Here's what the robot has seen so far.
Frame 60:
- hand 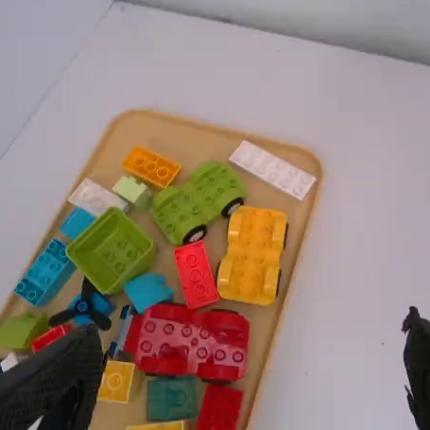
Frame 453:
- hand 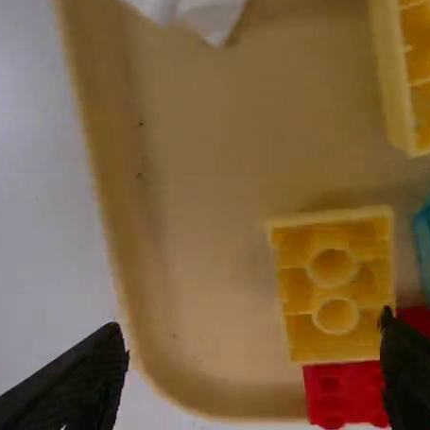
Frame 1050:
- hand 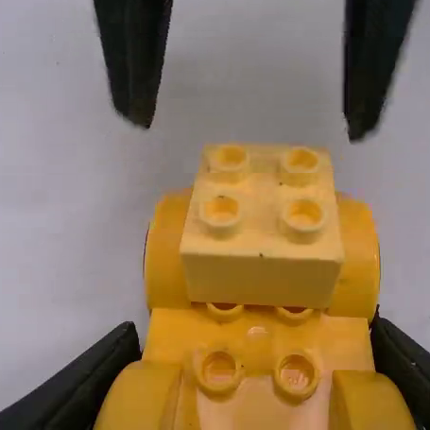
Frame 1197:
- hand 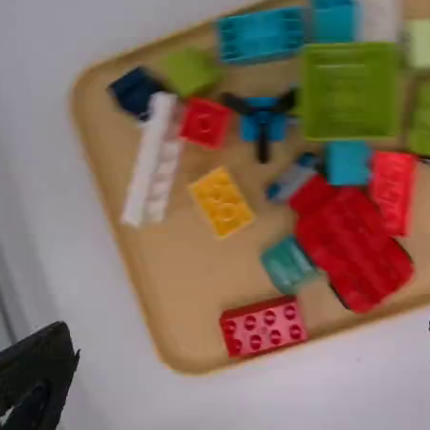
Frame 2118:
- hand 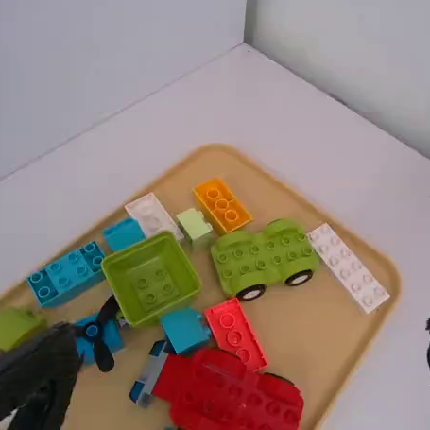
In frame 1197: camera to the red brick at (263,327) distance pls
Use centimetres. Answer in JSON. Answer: {"value_cm": 29}
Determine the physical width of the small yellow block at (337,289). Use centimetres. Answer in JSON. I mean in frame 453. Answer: {"value_cm": 3}
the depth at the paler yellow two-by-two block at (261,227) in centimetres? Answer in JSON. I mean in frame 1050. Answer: {"value_cm": 8}
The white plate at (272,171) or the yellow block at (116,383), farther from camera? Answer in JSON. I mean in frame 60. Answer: {"value": "white plate"}
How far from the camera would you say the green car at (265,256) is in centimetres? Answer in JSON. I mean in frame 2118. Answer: {"value_cm": 35}
